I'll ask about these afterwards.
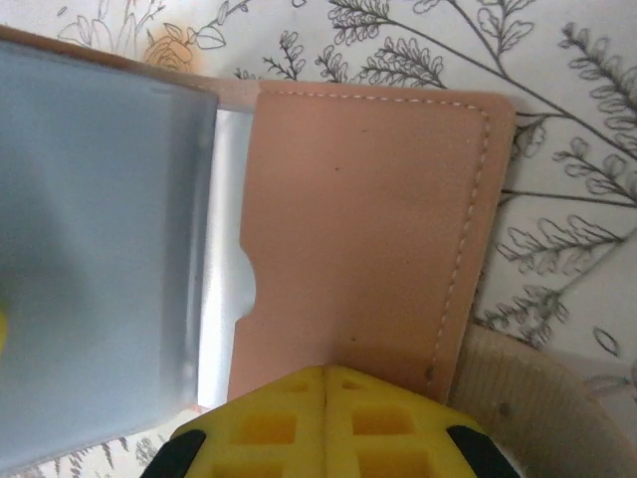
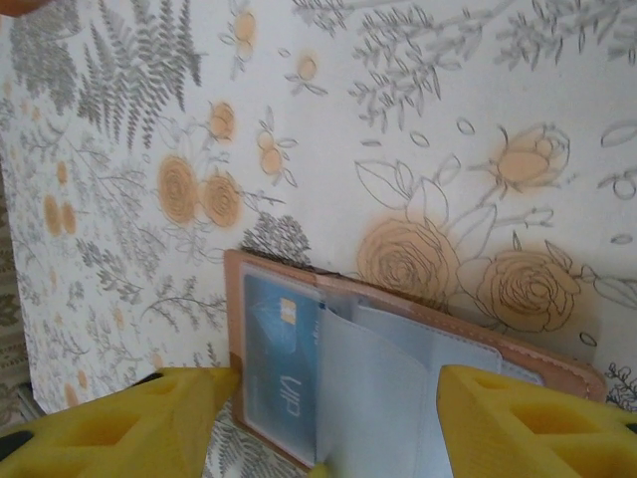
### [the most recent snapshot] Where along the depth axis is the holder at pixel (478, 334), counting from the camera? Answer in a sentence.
The camera is 12.4 cm from the holder at pixel (478, 334).

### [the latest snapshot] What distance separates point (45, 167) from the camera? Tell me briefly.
About 35.4 cm.

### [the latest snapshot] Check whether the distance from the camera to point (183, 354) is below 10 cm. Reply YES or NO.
NO

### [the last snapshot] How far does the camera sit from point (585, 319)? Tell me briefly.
Around 11.0 cm.

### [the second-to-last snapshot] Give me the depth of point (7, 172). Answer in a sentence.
The depth is 7.3 cm.

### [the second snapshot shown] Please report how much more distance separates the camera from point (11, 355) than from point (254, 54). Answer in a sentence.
My estimate is 37.9 cm.

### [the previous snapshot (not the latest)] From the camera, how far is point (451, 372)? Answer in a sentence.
Its depth is about 7.6 cm.

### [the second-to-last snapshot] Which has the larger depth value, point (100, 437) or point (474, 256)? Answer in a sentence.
Point (100, 437), it's more distant.

